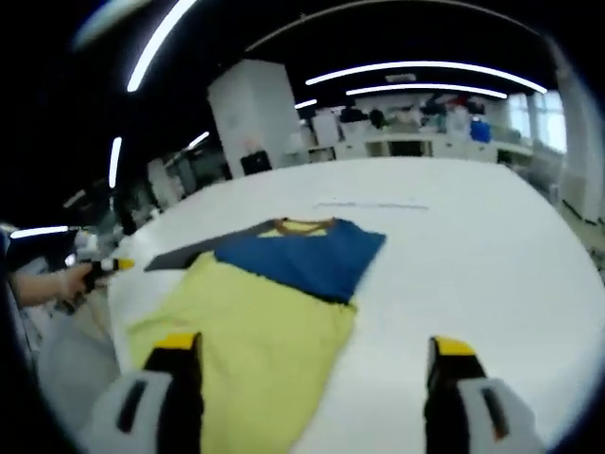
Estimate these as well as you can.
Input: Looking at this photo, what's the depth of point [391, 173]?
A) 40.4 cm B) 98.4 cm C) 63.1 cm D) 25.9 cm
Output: C
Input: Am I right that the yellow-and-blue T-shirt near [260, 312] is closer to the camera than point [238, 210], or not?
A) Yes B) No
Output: A
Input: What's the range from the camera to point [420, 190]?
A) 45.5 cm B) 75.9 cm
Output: A
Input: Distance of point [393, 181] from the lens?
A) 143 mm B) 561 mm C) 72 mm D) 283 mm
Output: B
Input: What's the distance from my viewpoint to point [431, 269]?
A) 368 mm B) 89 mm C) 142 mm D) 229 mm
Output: D
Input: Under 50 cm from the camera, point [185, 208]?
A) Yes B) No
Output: B
